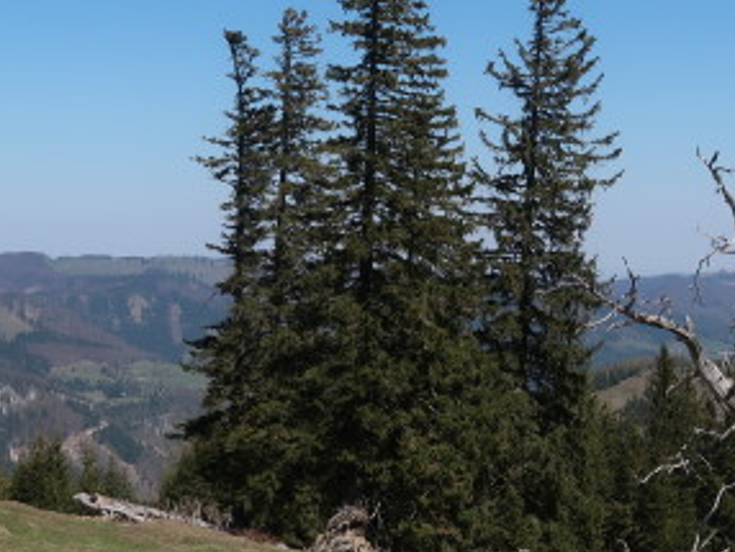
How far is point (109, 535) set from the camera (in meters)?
41.1

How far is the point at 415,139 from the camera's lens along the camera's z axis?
4578 cm

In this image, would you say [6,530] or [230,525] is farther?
[230,525]

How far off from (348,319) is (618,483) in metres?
36.8

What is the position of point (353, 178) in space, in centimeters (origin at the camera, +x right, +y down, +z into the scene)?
(-62, -400, 4494)

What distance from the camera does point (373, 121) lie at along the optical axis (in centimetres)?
4513

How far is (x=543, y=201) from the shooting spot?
166 feet

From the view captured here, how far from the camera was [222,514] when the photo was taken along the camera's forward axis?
182 ft

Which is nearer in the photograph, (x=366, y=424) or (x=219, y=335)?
(x=366, y=424)

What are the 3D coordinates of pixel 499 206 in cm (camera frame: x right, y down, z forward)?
(607, -316, 5058)

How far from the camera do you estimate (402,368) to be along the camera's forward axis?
143 ft

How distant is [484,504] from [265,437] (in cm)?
1026

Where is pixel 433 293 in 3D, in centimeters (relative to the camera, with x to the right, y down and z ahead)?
(267, 77, 4487)

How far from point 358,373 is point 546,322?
11.1 meters

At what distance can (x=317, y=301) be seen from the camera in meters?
44.6

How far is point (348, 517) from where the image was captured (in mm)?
45423

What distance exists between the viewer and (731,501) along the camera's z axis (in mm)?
63423

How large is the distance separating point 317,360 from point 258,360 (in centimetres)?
482

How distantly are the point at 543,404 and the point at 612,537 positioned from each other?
2062cm

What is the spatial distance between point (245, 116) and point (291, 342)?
14.6 m
